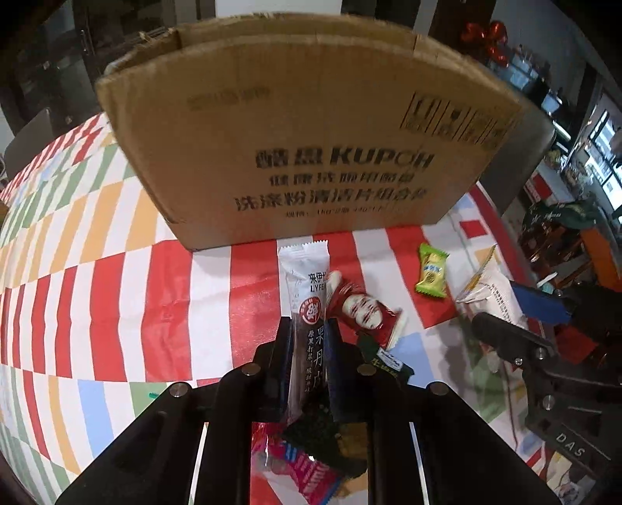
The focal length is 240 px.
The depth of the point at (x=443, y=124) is 3.7 inches.
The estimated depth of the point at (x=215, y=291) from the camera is 6.6 inches.
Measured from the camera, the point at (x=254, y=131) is 3.6 inches away.
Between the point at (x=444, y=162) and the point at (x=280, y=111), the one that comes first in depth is the point at (x=280, y=111).
